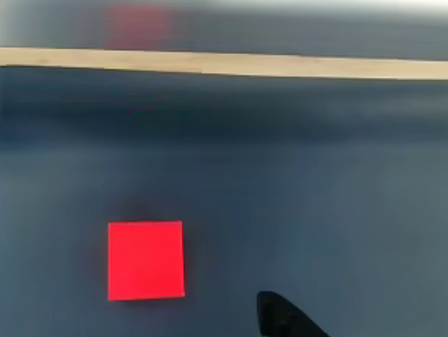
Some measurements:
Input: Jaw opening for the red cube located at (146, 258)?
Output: 29 millimeters or so.
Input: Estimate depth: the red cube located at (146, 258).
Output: 150 millimeters, roughly.
